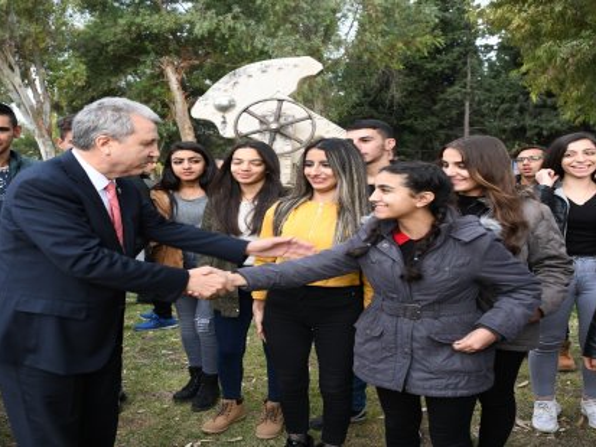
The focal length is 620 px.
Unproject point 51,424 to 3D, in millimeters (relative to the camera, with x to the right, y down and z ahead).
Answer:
(-971, 796, 2373)

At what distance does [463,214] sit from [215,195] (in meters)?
1.56

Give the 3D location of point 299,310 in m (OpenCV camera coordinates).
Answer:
(0.00, 0.44, 3.15)

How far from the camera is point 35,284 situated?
2268 millimetres

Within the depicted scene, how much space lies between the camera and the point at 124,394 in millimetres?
4432

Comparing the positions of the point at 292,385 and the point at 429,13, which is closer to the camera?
the point at 292,385

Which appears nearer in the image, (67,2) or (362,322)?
(362,322)

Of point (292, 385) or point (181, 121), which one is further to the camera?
point (181, 121)

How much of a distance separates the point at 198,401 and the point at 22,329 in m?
2.08

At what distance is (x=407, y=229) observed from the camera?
2.68 metres

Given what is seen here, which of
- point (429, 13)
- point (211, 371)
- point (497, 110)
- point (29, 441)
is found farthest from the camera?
point (497, 110)

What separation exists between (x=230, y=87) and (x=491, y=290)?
4.52 meters

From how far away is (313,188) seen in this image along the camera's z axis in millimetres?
3324

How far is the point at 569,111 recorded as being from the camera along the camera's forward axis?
18.3 m

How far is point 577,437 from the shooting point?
3800 millimetres

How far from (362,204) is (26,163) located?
1.94 meters

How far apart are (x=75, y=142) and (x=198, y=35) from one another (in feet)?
52.8

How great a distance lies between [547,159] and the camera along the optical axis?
4226 millimetres

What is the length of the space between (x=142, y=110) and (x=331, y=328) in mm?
1421

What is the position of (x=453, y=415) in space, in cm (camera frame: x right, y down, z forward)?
(63, 79, 263)

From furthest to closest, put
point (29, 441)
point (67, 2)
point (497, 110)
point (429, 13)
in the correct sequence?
point (497, 110)
point (429, 13)
point (67, 2)
point (29, 441)

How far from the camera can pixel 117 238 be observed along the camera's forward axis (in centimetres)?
249

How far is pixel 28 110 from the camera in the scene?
708 inches
